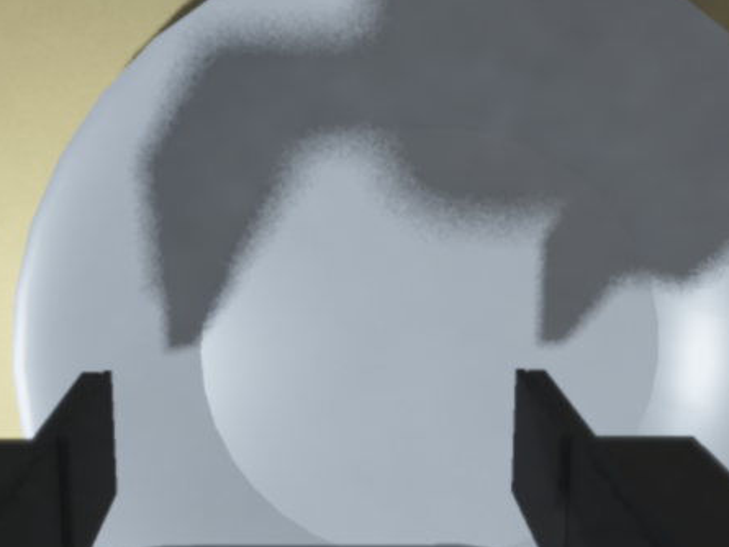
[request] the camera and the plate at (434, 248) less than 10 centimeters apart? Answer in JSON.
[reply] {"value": false}
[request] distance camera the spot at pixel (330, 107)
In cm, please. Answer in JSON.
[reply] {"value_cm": 19.5}
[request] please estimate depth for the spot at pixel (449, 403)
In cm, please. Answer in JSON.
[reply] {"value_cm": 21.7}
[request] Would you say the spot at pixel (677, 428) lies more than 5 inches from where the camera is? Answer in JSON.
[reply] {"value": true}
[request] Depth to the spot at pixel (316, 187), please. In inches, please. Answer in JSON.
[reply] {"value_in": 8.0}
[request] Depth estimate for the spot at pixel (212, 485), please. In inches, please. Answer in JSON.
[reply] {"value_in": 8.5}
